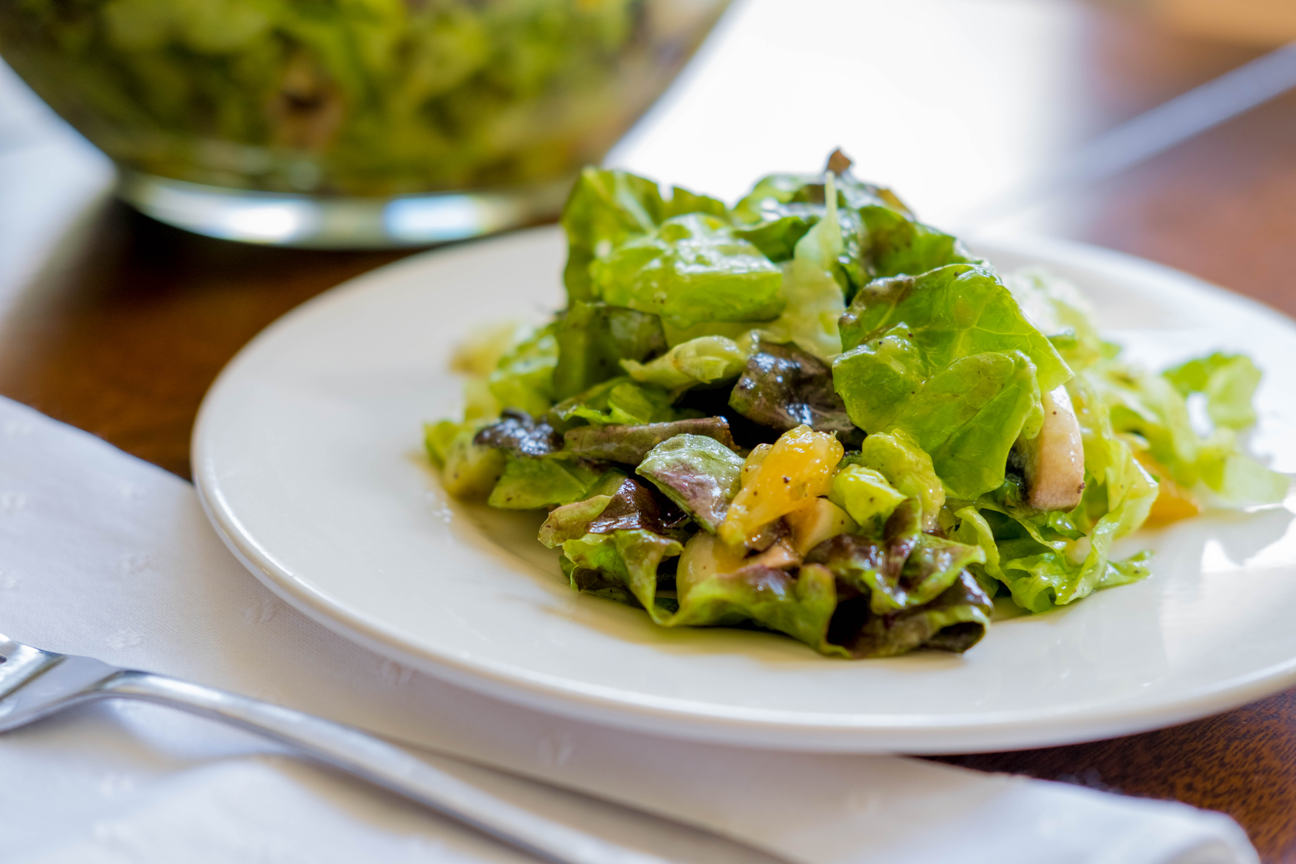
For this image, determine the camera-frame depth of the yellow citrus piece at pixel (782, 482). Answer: 29.6 cm
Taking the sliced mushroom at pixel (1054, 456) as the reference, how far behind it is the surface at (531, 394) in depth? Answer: 5.2 cm
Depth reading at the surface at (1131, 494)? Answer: 32.3 cm
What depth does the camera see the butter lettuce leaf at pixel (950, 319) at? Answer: 31.6 cm
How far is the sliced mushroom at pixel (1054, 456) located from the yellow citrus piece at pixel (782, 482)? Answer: 5.1 cm
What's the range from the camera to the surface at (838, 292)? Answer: 33.1 cm
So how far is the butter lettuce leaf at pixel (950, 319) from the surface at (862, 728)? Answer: 9.4 cm
